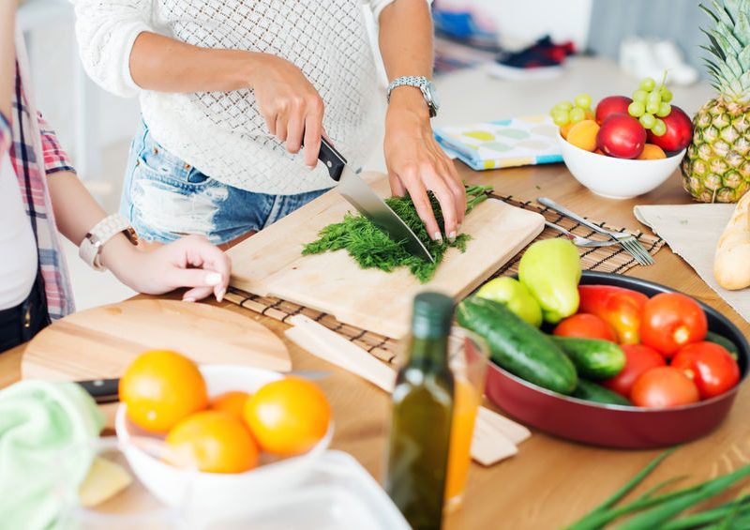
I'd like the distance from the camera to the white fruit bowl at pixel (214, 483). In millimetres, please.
1070 mm
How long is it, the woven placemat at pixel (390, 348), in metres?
0.500 m
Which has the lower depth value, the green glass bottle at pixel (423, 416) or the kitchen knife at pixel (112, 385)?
The green glass bottle
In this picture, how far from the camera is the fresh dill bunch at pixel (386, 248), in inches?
63.2 in
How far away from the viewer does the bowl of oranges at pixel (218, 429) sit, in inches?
42.7 in
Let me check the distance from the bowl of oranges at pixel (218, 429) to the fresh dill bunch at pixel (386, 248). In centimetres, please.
56.0 cm
